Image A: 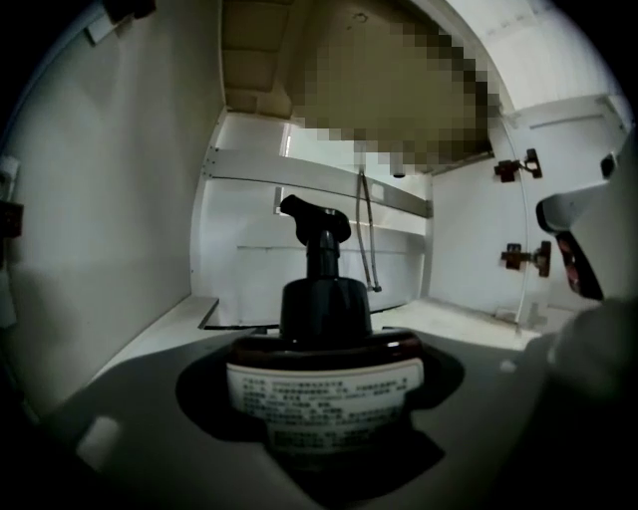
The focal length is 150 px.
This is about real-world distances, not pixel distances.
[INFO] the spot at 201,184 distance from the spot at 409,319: 54.5 cm.
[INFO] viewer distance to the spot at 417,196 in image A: 56.5 cm.
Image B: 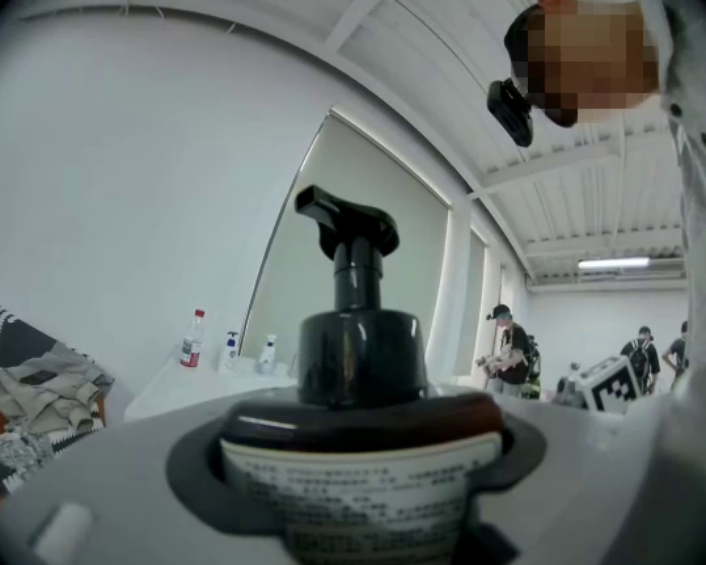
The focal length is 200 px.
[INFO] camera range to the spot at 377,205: 143.7 cm.
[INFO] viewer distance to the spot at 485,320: 230.7 cm.
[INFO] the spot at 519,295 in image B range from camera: 292.2 cm.
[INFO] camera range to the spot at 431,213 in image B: 179.5 cm.
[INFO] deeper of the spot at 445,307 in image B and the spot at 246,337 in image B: The spot at 445,307 in image B.
